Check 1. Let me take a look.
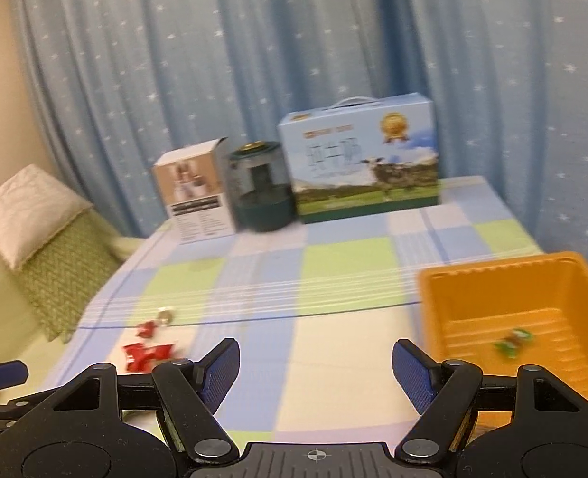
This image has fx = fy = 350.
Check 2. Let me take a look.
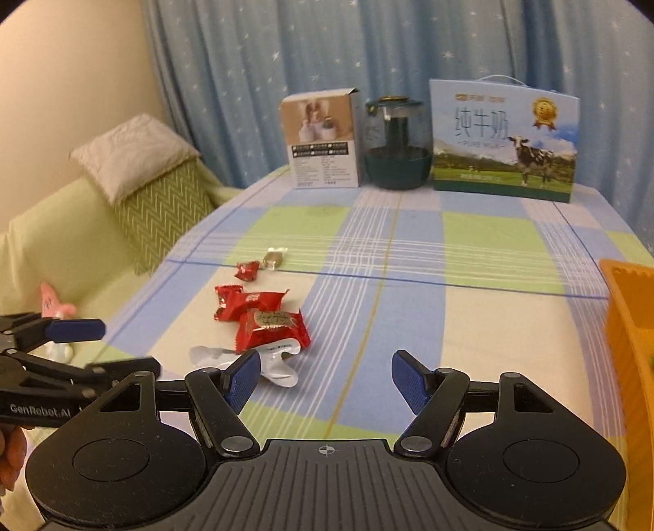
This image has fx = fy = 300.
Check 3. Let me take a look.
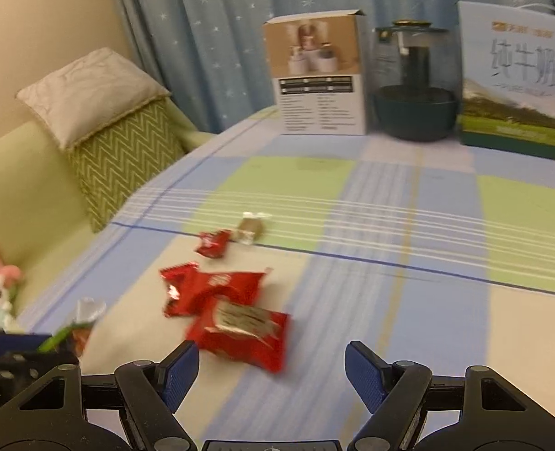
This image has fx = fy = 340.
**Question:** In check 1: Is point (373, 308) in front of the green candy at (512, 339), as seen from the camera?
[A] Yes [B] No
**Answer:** [B]

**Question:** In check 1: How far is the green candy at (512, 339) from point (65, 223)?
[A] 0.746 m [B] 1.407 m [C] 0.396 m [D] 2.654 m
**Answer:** [B]

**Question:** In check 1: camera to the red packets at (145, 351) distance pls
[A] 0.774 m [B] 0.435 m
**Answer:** [B]

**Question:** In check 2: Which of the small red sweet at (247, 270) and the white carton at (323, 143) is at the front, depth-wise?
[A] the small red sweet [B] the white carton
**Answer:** [A]

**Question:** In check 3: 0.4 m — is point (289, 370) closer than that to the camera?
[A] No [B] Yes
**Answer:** [B]

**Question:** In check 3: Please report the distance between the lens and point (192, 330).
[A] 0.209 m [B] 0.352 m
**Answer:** [A]

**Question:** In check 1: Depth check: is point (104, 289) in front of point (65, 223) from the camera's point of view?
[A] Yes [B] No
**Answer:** [A]

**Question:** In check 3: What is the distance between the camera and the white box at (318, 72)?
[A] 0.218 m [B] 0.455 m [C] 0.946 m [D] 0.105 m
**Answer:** [B]

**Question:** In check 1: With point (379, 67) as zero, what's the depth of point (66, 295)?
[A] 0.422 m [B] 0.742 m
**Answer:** [A]

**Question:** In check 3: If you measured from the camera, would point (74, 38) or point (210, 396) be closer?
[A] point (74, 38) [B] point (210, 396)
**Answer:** [B]

